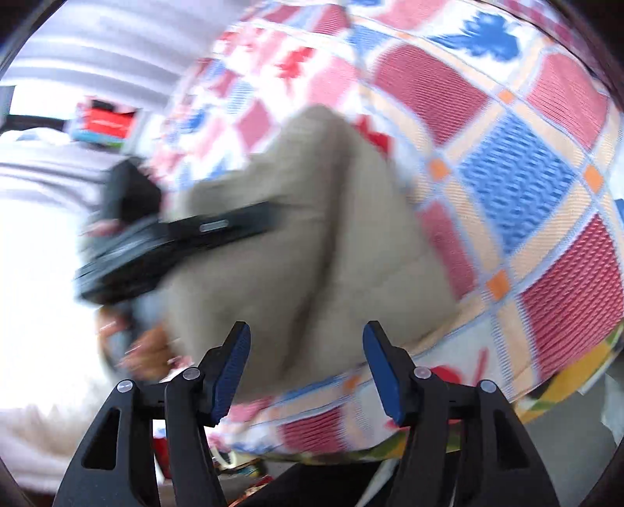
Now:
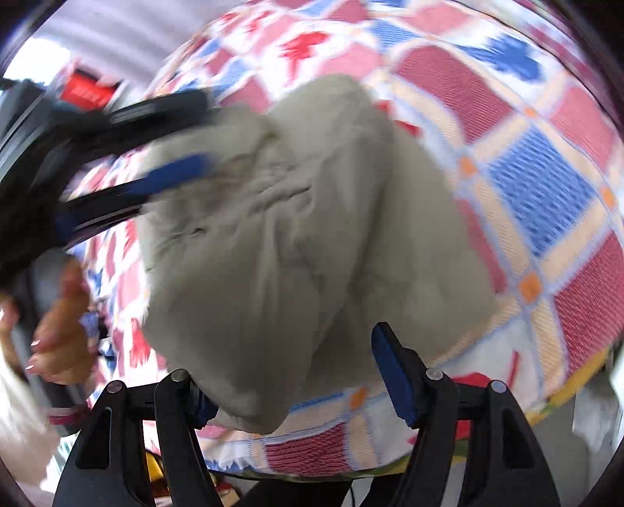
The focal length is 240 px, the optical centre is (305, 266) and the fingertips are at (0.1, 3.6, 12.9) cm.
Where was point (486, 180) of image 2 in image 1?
[457, 180]
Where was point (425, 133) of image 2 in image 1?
[397, 141]
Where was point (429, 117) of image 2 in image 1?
[402, 124]
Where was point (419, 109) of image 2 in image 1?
[392, 117]
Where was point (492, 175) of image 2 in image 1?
[464, 174]
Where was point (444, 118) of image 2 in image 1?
[414, 124]
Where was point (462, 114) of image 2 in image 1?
[434, 115]
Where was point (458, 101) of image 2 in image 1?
[429, 101]
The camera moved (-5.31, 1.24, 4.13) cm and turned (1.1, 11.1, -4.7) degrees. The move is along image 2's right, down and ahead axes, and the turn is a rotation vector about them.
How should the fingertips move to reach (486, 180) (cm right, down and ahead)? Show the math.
In image 1: (457, 180)
Lens distortion: too large to triangulate
Depth by eye ~ 15.5 cm
Right of the camera ~ 15.7 cm
Down from the camera ~ -7.5 cm
Offset = (right, down, depth) - fingertips = (15.7, -7.5, 15.5) - (0.1, 3.6, 12.9) = (15.6, -11.1, 2.6) cm
Between the fingers? no
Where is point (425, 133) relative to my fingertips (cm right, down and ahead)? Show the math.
In image 1: (397, 141)
Lens distortion: too large to triangulate
Depth by eye ~ 18.1 cm
Right of the camera ~ 11.4 cm
Down from the camera ~ -12.7 cm
Offset = (right, down, depth) - fingertips = (11.4, -12.7, 18.1) - (0.1, 3.6, 12.9) = (11.3, -16.3, 5.2) cm
Between the fingers? no
